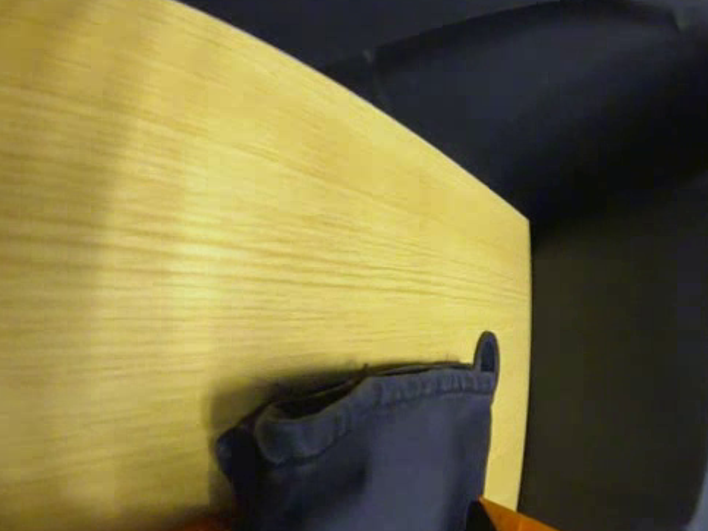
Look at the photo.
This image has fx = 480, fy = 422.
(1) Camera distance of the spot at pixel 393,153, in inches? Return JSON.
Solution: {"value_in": 8.9}
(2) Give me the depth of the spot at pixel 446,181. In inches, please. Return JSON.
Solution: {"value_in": 10.9}
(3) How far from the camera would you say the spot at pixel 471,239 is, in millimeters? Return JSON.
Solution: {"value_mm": 305}
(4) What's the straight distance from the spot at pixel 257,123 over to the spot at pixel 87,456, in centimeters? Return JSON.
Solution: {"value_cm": 12.3}
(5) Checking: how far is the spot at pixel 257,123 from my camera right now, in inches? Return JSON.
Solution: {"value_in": 5.8}
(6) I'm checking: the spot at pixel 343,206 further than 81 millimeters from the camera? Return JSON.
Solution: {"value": true}
